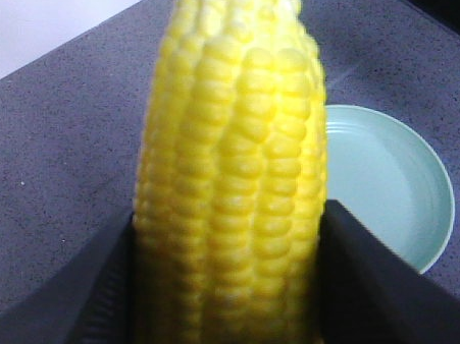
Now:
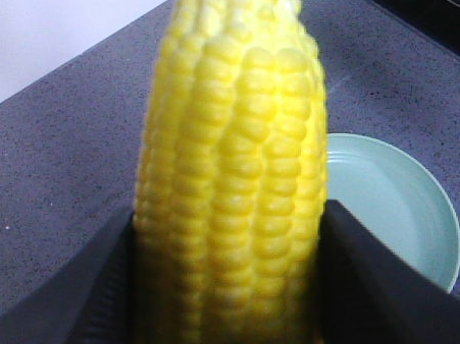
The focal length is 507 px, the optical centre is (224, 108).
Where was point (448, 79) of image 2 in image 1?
[450, 59]
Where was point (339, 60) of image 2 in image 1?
[345, 38]
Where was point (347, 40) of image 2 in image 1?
[354, 19]
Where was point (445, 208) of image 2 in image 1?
[440, 177]
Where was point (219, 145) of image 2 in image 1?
moved
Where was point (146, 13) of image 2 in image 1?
out of view
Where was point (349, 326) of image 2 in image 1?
on the gripper
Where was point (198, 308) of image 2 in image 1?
on the gripper
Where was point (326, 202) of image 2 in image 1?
on the gripper
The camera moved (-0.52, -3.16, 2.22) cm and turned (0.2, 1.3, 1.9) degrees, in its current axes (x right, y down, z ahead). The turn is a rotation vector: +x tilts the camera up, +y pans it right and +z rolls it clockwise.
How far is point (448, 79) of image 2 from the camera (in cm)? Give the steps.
Match in image 1: (450, 59)
Lens distortion: small
Without the rotation = (450, 59) rotated by (-0.2, -1.3, -1.9) degrees = (435, 54)
Shift in y = 54 − 79 = -25 px
Pixels from centre = 54 − 108 = -54 px
Depth = (focal length × move down − pixels from centre × move ahead) ÷ shift = (507 × (-3.16) − (-54) × 2.22) ÷ (-25) = (-1602.12 − (-119.88)) ÷ (-25) = -1482.24 ÷ (-25) = 59.3 cm
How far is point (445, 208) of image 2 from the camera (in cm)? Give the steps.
Match in image 1: (440, 177)
Lens distortion: small
Without the rotation = (440, 177) rotated by (-0.2, -1.3, -1.9) degrees = (429, 171)
Shift in y = 171 − 208 = -37 px
Pixels from centre = 171 − 108 = 63 px
Depth = (focal length × move down − pixels from centre × move ahead) ÷ shift = (507 × (-3.16) − 63 × 2.22) ÷ (-37) = (-1602.12 − 139.86) ÷ (-37) = -1741.98 ÷ (-37) = 47.1 cm
